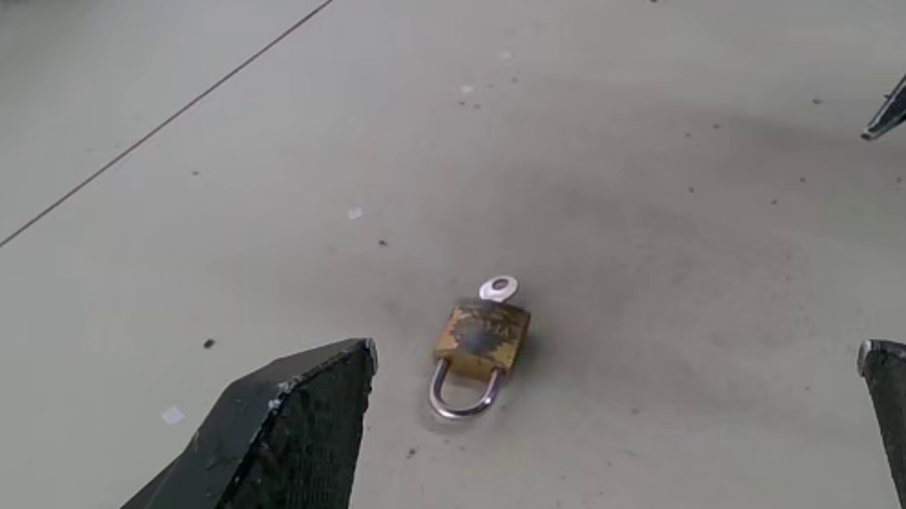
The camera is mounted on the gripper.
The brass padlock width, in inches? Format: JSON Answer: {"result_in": 0.9}
